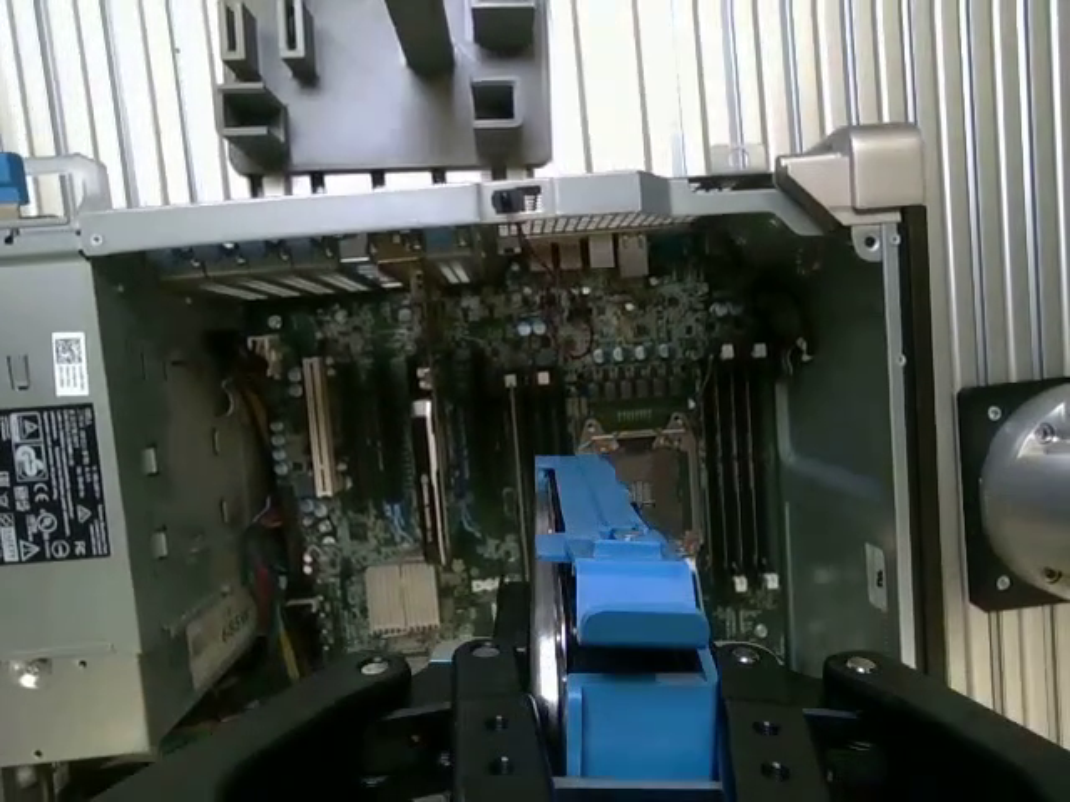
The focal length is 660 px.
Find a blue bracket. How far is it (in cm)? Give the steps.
Location: (12, 171)
Edges: (15, 154), (15, 204)
Apparent size = 204 - 154 = 50 px
Actual size: about 2.0 cm
Depth = focal length * actual size / apparent size = 660 * 2.0 / 50 = 26.4 cm
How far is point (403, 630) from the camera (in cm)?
41.8
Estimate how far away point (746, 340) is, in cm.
41.1
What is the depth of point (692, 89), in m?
0.430
